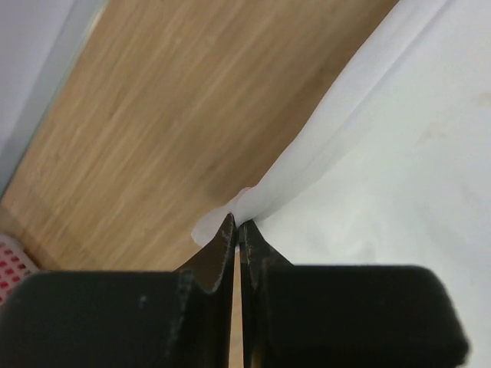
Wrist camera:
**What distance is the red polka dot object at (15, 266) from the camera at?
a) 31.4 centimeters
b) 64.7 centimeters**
a

